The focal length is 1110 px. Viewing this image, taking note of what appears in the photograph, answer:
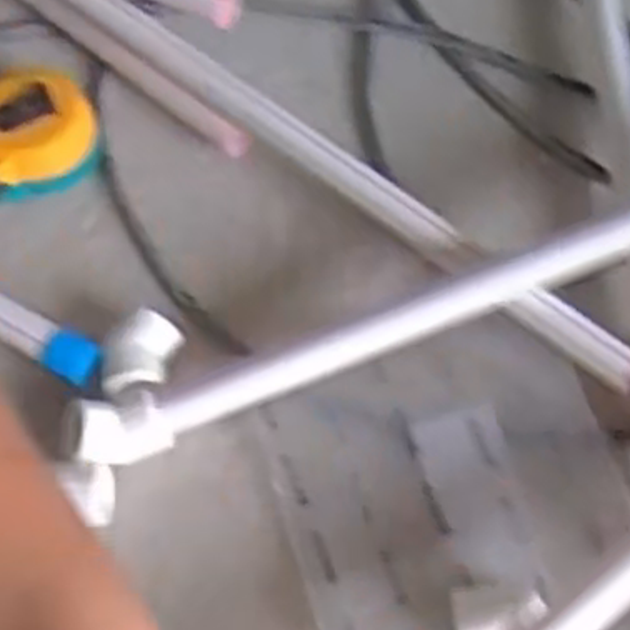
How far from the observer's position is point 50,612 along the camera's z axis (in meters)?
0.299

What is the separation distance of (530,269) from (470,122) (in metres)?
0.138

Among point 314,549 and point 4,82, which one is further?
point 4,82

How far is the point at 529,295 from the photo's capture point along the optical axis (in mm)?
529

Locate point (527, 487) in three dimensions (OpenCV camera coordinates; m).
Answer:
(0.101, 0.082, 0.520)

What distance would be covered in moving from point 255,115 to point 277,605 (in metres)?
0.253

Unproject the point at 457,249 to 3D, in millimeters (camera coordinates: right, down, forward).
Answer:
(71, -33, 556)

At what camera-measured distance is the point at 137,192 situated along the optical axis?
0.624 m

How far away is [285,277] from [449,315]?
0.334ft

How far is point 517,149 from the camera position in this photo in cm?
62.4

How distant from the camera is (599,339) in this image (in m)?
0.527

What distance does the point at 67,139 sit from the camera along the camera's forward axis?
0.601 meters

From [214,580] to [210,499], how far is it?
0.040 metres

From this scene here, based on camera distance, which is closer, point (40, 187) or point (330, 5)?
point (40, 187)

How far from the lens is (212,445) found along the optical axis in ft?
1.757

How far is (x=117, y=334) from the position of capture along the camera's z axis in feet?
1.839

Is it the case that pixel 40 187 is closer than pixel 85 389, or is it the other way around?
pixel 85 389

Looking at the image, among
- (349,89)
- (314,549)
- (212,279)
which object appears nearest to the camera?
(314,549)

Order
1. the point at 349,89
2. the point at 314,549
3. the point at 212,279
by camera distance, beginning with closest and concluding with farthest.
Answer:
the point at 314,549 → the point at 212,279 → the point at 349,89

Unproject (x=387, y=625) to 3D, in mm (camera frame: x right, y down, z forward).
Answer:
(32, 139, 485)

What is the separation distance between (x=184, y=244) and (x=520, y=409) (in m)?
0.201

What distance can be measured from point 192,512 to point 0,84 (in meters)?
0.261

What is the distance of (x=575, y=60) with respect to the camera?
0.654m
